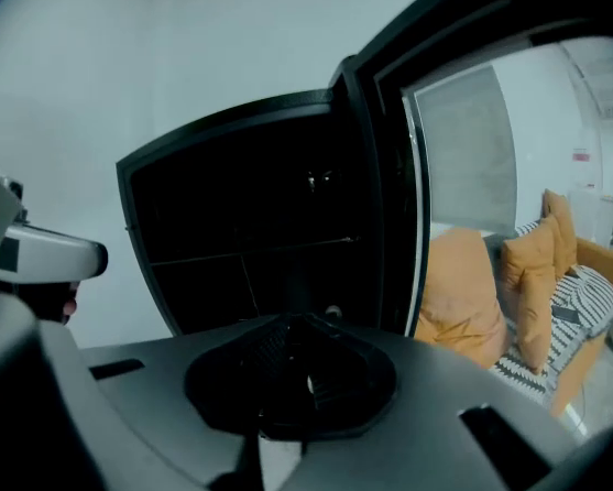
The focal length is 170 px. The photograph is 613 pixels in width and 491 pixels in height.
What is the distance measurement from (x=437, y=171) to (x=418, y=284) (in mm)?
103

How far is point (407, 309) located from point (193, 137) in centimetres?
30.9

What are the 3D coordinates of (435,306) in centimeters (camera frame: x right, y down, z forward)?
(37.4, 18.1, 40.9)

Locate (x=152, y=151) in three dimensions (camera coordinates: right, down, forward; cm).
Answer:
(-20.7, -12.5, 15.0)

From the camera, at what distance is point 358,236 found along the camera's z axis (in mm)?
183

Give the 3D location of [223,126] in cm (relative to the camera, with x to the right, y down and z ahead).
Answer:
(-9.3, -13.6, 14.9)

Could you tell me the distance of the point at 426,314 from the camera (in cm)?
42.3

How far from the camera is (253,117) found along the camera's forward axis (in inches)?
5.85

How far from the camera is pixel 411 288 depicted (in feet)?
0.471

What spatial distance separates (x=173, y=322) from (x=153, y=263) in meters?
0.114

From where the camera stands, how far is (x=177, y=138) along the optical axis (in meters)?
0.149

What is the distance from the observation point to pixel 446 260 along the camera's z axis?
0.414 metres

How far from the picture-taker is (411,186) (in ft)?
0.384

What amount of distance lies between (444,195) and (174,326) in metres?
0.412

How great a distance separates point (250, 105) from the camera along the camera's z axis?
0.144 meters

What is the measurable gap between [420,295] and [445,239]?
1.507ft

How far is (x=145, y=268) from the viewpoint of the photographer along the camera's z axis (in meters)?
0.198
